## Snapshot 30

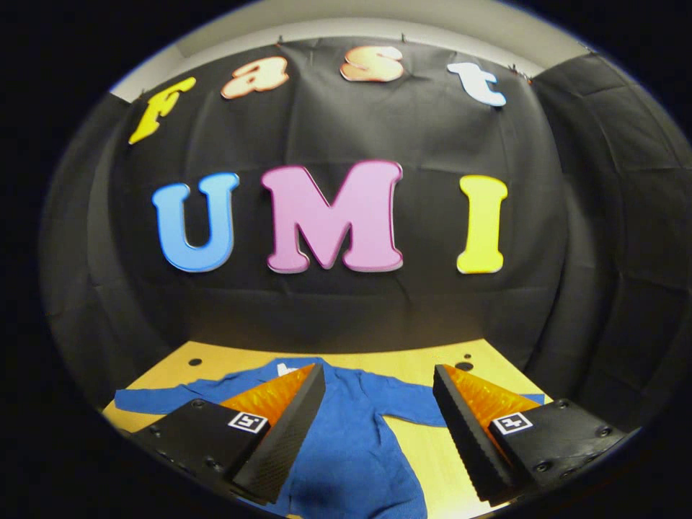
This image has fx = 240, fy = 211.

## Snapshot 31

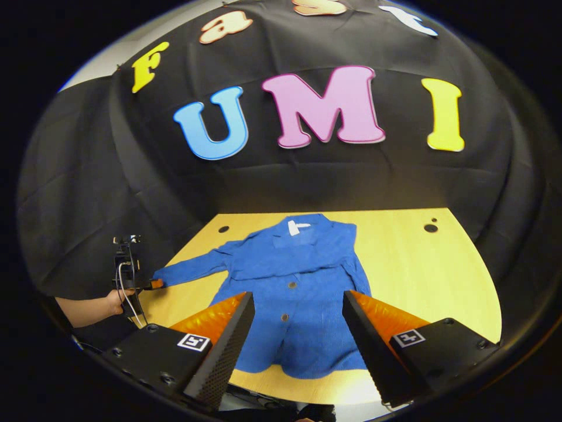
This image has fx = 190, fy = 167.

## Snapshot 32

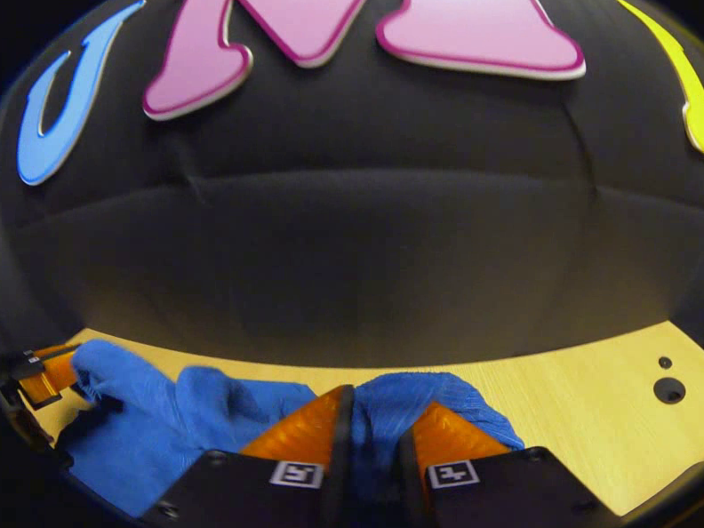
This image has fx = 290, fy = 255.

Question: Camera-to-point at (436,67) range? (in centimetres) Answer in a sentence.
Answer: I'd say 14.5 centimetres.

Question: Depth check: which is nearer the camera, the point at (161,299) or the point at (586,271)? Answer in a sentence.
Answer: The point at (586,271) is closer to the camera.

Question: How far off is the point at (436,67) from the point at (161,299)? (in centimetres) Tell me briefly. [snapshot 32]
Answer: Somewhere around 38.0 centimetres.

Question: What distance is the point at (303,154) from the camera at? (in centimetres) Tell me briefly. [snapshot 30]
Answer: 49.2 centimetres, roughly.

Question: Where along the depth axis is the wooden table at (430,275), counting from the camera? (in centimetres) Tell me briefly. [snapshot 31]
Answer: 35.9 centimetres or so.

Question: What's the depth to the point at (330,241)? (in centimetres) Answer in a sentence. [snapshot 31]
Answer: The depth is 58.0 centimetres.

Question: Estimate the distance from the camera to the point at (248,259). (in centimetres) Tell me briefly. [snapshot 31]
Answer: Depth: 59.8 centimetres.

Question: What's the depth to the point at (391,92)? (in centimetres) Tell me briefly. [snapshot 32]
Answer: 16.4 centimetres, roughly.

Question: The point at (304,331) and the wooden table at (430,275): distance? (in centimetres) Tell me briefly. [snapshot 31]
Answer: Around 37.2 centimetres, point to point.

